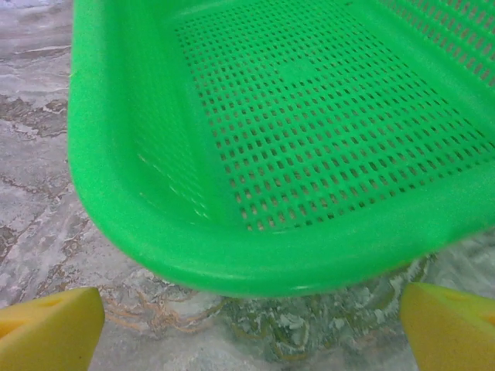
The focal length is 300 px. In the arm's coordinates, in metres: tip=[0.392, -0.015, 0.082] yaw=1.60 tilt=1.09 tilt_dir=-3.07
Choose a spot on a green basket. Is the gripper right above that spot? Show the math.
Green basket: pixel (232, 255)
Going straight down, the gripper lands at: (251, 300)
Offset right in the image ≈ -0.002 m
Offset up in the image ≈ 0.002 m
Image right, in the arm's axes = (cos(yaw), sin(yaw)) = (cos(1.60), sin(1.60)) = (-0.029, 1.000)
Image up, in the arm's axes = (-sin(yaw), cos(yaw)) = (-1.000, -0.029)
Move = offset right * image right + offset up * image up = -0.002 * (-0.029, 1.000) + 0.002 * (-1.000, -0.029) = (-0.002, -0.002) m
Goal = tip + move = (0.392, -0.015) + (-0.002, -0.002) = (0.390, -0.017) m
Length of the move = sqrt((-0.002)^2 + (-0.002)^2) = 0.003 m
Lined up (within 0.02 m)? 0.003 < 0.02, so yes
